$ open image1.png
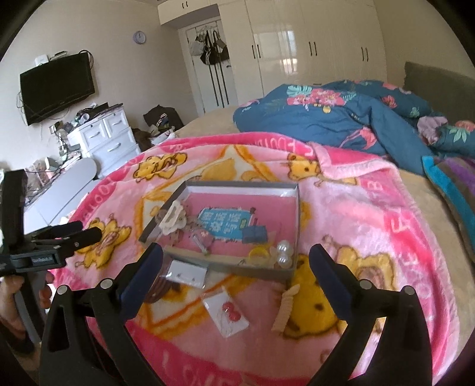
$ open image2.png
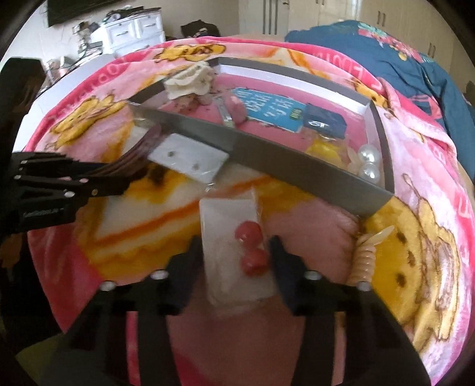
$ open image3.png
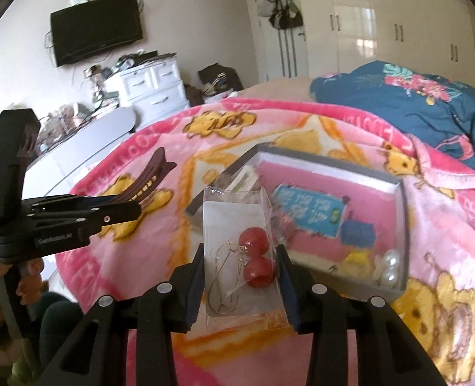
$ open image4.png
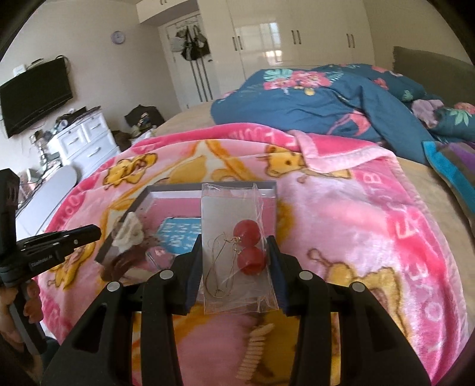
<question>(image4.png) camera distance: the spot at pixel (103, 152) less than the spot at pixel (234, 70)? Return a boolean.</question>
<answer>True</answer>
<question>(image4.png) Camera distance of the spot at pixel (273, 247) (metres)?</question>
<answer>0.100</answer>
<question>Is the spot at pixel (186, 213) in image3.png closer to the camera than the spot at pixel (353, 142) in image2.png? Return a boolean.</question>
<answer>False</answer>
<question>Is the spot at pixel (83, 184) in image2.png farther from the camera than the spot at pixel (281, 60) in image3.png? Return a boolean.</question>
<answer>False</answer>
